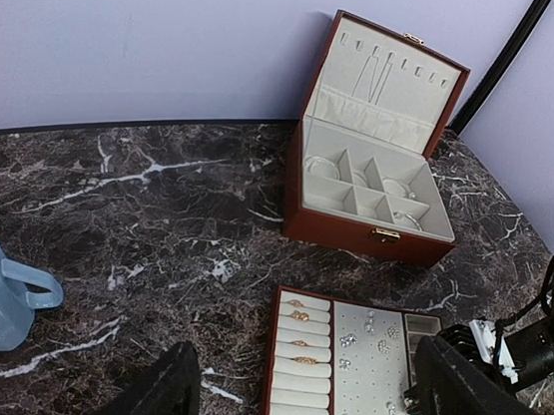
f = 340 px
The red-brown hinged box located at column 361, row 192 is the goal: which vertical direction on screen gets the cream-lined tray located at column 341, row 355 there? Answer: up
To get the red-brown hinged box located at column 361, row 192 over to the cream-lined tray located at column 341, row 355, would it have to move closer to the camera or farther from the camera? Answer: closer
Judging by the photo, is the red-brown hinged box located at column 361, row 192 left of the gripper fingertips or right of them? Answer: right
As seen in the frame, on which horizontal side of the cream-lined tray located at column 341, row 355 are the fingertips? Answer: left
